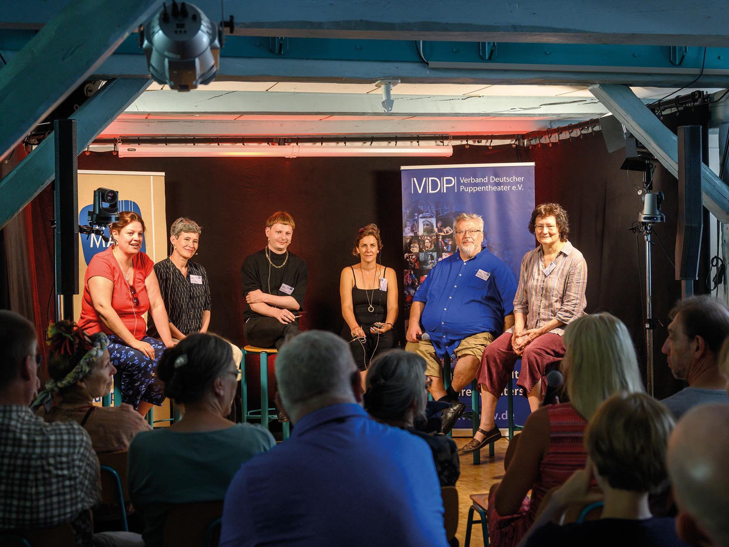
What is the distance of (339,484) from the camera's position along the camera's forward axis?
148 centimetres

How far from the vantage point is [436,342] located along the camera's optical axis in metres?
5.39

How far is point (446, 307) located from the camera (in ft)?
17.8

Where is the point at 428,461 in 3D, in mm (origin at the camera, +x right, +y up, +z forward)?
(139, -410, 1639)

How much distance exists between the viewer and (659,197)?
432 cm

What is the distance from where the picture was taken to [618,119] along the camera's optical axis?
479 cm

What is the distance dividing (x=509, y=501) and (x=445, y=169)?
418cm

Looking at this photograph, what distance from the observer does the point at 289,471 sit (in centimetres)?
148

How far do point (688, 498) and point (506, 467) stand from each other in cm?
144

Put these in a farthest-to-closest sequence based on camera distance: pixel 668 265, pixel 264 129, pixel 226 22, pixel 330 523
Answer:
pixel 264 129, pixel 668 265, pixel 226 22, pixel 330 523

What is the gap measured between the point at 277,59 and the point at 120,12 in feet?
6.07

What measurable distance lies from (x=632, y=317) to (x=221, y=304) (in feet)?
11.5

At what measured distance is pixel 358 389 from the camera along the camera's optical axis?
172 cm

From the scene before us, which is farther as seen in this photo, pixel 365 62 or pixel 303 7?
pixel 365 62

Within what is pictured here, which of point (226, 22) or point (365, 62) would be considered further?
point (365, 62)

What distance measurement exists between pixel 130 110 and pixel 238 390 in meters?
2.47

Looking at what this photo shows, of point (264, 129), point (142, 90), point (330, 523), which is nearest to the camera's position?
point (330, 523)

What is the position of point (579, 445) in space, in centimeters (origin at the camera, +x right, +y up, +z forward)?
(58, -46, 201)

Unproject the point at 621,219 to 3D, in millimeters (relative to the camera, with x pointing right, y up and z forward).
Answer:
(1994, 417, 5804)

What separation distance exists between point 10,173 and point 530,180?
12.2 feet

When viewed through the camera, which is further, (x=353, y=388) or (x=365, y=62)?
(x=365, y=62)

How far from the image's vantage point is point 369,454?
152 centimetres

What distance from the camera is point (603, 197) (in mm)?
5982
